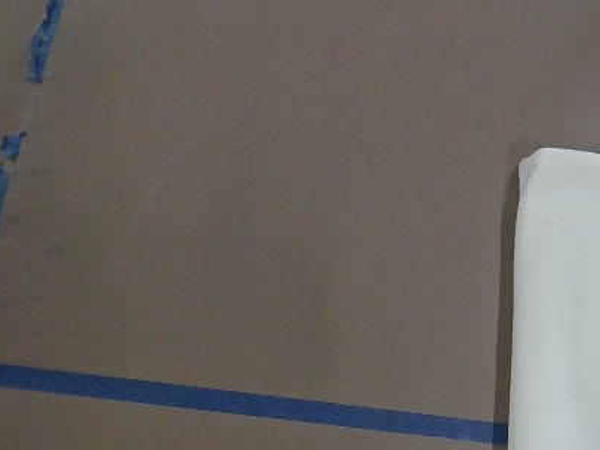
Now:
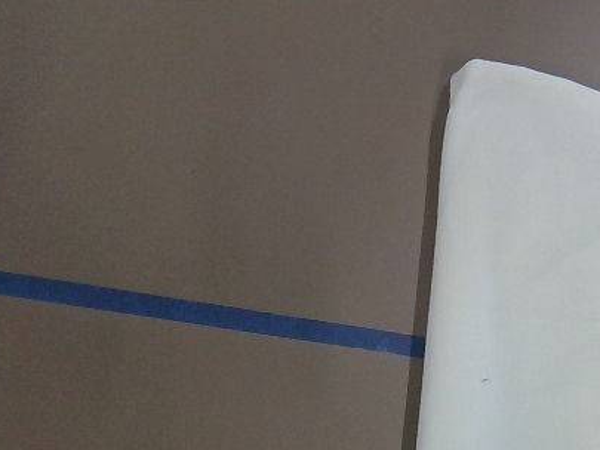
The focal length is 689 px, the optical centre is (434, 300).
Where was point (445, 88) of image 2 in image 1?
[514, 171]
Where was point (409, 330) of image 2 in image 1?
[490, 418]
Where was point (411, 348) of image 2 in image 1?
[492, 435]
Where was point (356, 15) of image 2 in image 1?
[426, 106]
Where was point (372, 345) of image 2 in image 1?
[456, 435]
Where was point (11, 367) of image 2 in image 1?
out of view
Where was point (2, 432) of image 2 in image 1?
out of view
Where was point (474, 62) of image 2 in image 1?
[543, 151]
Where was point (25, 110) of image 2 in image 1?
[118, 215]
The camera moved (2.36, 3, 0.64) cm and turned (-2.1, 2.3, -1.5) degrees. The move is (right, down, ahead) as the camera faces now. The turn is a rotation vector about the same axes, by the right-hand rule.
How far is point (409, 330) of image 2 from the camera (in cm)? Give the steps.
Same point in image 1: (490, 418)
Lens distortion: small
With the camera's turn undone = (490, 418) rotated by (2.1, -2.3, 1.5) degrees = (459, 393)
Disparity in y = 393 − 330 = 63 px
Pixels from centre = 393 − 300 = 93 px
Depth = (focal length × move down − pixels from centre × move ahead) ÷ disparity = (689 × 3 − 93 × 0.64) ÷ 63 = (2067 − 59.52) ÷ 63 = 2007.48 ÷ 63 = 31.9 cm
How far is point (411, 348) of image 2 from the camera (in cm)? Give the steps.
Same point in image 1: (492, 435)
Lens distortion: small
With the camera's turn undone = (492, 435) rotated by (2.1, -2.3, 1.5) degrees = (461, 410)
Disparity in y = 410 − 348 = 62 px
Pixels from centre = 410 − 300 = 110 px
Depth = (focal length × move down − pixels from centre × move ahead) ÷ disparity = (689 × 3 − 110 × 0.64) ÷ 62 = (2067 − 70.4) ÷ 62 = 1996.6 ÷ 62 = 32.2 cm
